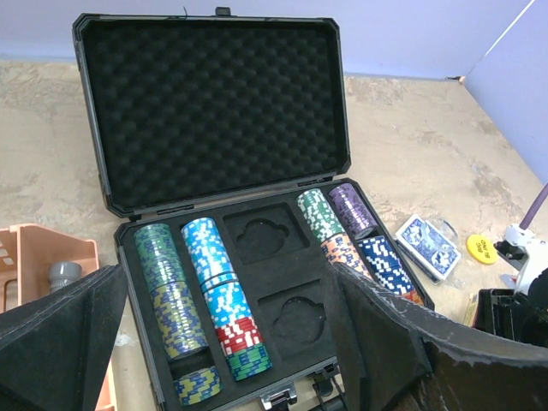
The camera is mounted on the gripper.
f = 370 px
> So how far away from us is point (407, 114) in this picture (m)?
approx. 0.765 meters
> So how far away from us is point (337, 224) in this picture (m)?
approx. 0.453 meters
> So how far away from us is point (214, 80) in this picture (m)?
approx. 0.440 meters
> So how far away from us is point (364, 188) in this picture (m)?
approx. 0.605 meters
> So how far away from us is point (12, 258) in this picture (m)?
approx. 0.339 meters
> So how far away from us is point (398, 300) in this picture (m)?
approx. 0.102 meters
